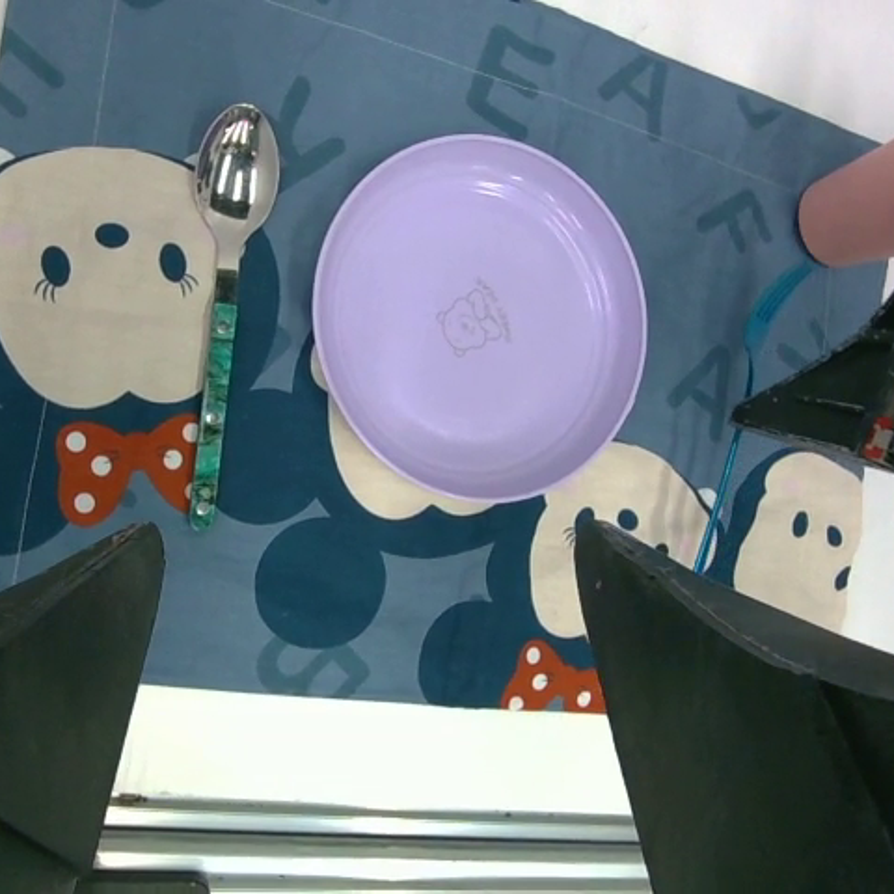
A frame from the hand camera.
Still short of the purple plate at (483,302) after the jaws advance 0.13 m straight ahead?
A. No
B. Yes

B.

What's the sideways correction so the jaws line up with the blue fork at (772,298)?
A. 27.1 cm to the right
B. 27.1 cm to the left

A.

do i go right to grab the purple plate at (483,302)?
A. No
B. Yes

B.

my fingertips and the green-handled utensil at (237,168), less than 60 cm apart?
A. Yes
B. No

A.

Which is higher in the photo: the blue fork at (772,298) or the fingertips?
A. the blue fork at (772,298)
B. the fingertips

A.

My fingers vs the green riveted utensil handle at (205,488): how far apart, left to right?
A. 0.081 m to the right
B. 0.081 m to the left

B.

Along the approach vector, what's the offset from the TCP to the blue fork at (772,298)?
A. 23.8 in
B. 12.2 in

B.

